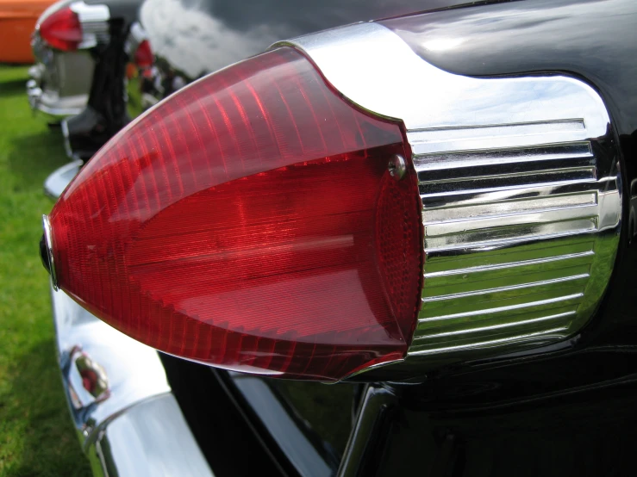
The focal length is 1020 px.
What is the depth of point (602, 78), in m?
0.463
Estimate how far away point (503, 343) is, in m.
0.471
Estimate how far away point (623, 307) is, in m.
0.478
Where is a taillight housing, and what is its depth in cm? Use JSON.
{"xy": [252, 226], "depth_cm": 46.1}
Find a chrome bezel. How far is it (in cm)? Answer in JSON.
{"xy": [469, 159], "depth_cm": 43.6}
